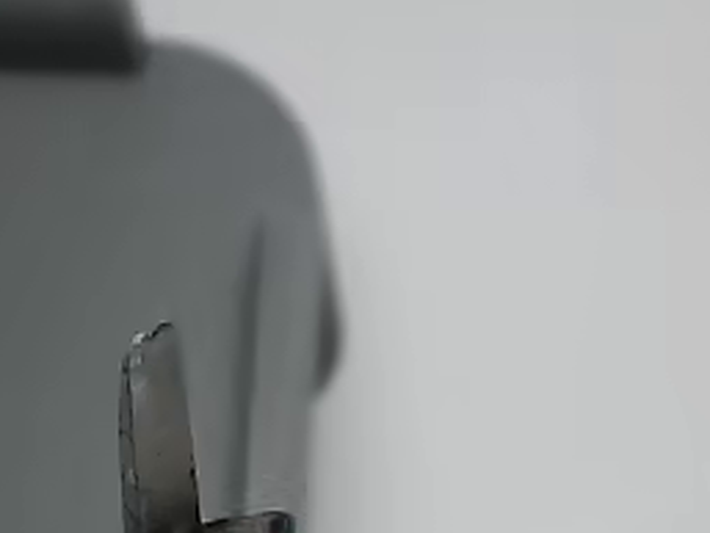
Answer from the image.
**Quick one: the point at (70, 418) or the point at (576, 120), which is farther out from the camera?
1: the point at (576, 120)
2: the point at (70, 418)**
1

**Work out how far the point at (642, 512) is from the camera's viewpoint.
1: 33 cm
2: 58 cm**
1

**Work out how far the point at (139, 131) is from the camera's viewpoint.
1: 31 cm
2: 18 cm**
1

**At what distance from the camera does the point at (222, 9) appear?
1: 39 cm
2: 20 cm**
1

